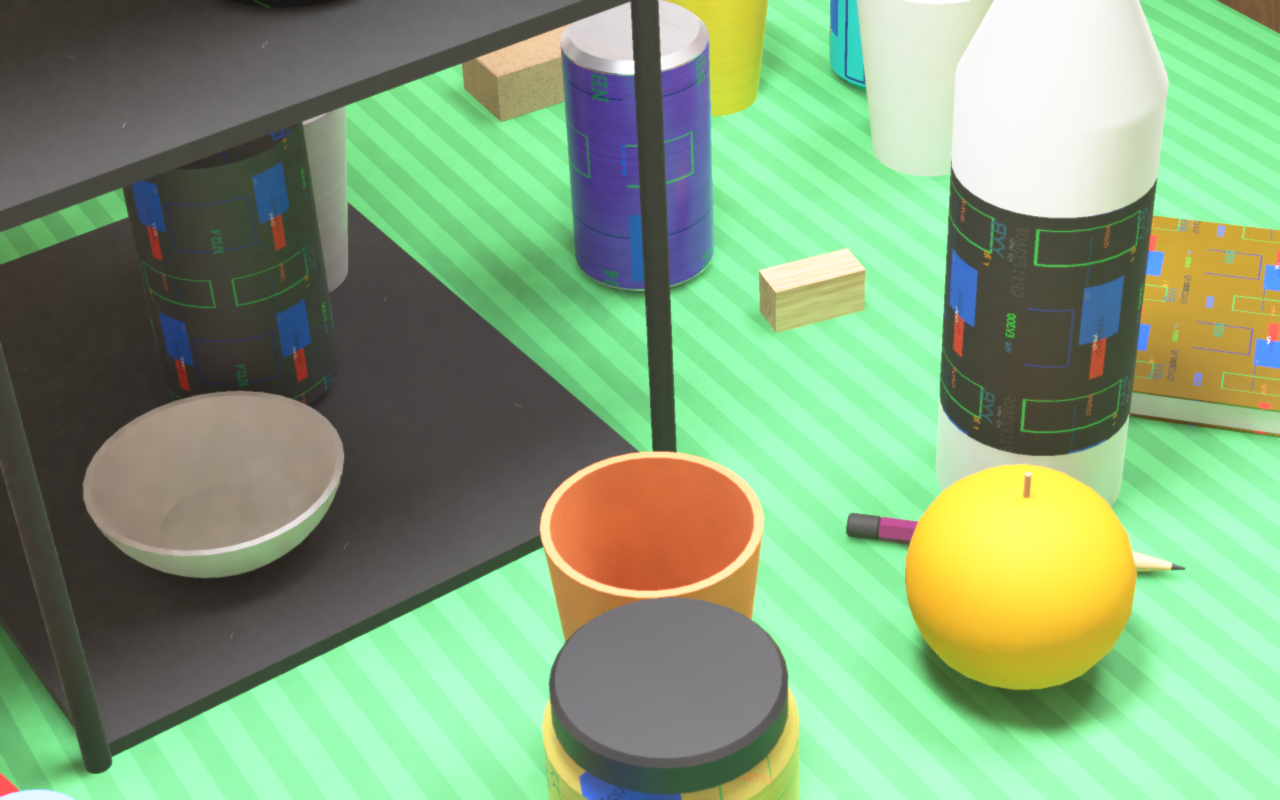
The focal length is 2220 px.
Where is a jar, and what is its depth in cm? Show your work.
Position in the image: (237, 272)
Endpoints: (146, 297), (323, 259)
Size in pixels = √((323 − 146)² + (297 − 259)²) = 181 px
Physical size ≈ 7.4 cm
Distance from the camera = focal length × physical size ÷ size in pixels = 2220 × 7.4 ÷ 181 = 90.8 cm
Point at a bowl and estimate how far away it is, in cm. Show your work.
Position in the image: (215, 482)
Endpoints: (86, 506), (342, 464)
Size in pixels = √((342 − 86)² + (506 − 464)²) = 259 px
Physical size ≈ 10.0 cm
Distance from the camera = focal length × physical size ÷ size in pixels = 2220 × 10.0 ÷ 259 = 85.7 cm
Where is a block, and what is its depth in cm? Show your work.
Position in the image: (811, 290)
Endpoints: (759, 303), (864, 277)
Size in pixels = √((864 − 759)² + (303 − 277)²) = 108 px
Physical size ≈ 4.9 cm
Distance from the camera = focal length × physical size ÷ size in pixels = 2220 × 4.9 ÷ 108 = 100.7 cm
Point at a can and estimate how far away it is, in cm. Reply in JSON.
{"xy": [615, 148], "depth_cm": 98.3}
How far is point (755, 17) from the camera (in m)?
1.128
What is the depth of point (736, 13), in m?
1.118
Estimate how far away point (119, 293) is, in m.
1.038
